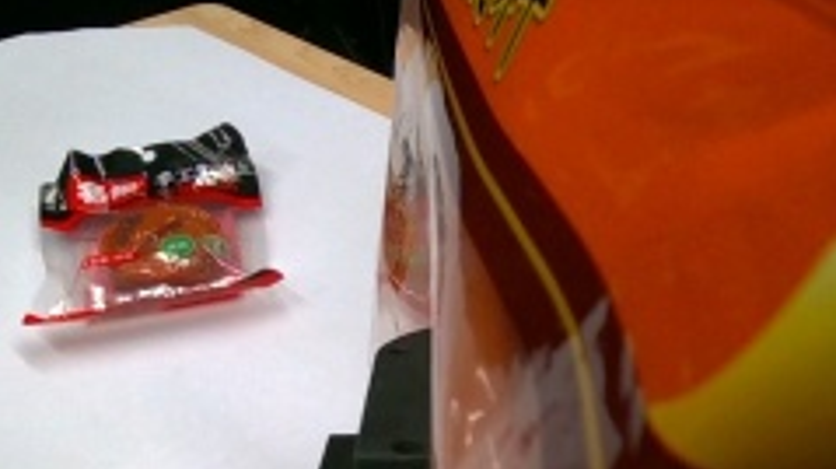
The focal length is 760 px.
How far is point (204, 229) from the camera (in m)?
0.389
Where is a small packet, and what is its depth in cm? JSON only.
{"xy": [152, 225], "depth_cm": 38.9}
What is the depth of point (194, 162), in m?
0.449
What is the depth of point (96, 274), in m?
0.361
